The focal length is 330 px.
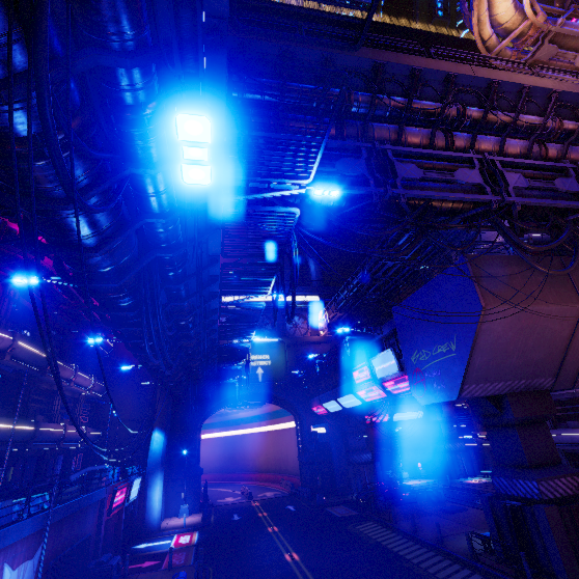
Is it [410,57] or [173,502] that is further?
[173,502]

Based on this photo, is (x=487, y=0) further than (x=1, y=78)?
Yes

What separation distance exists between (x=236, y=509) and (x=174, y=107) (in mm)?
42804

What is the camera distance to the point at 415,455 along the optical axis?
44.3 meters

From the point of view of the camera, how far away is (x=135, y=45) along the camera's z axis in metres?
4.24

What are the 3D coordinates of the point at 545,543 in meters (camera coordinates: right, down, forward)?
(10.98, 10.86, 14.60)

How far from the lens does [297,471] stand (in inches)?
1883

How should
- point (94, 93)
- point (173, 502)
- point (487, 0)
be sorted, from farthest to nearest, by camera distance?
point (173, 502), point (487, 0), point (94, 93)

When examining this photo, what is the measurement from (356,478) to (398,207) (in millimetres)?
35543

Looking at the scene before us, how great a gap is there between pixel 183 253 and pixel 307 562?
65.7ft

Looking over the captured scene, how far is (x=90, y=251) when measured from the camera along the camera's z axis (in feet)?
21.8

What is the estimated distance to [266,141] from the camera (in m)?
12.2

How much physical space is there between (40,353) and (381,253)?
24262mm

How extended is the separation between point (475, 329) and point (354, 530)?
18.9 metres

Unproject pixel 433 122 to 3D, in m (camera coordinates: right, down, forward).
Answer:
(5.94, -6.89, 13.45)

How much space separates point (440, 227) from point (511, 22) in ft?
41.2

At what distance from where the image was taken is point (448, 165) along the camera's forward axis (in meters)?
13.7

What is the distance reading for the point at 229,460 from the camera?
6449 centimetres

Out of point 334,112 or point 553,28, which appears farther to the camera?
point 553,28

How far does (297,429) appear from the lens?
46.1 meters

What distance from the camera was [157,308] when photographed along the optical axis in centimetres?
1001

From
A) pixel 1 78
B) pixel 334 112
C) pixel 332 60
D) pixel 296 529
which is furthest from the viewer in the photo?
pixel 296 529

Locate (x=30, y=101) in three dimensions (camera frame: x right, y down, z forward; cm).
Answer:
(-255, -186, 322)
